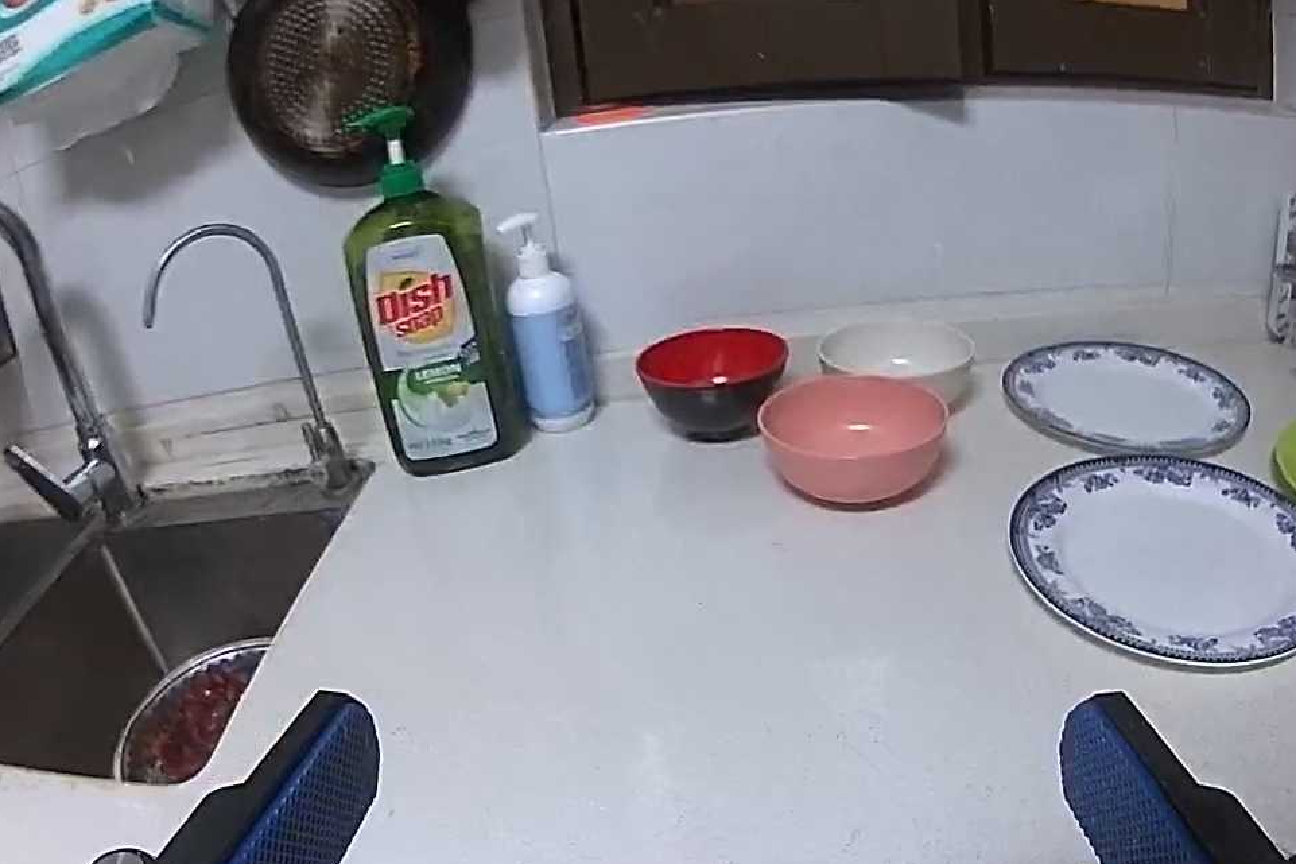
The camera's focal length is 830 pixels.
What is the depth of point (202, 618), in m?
0.702
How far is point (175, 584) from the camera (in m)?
0.686
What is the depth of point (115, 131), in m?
0.594
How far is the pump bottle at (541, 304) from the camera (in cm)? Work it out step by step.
Actual size: about 18.3 cm
Edges: (522, 215), (569, 430)
Size in pixels = sqrt((569 - 522)^2 + (430 - 215)^2) = 220 px
Depth = focal length * actual size / size in pixels = 830 * 18.3 / 220 = 69.0 cm
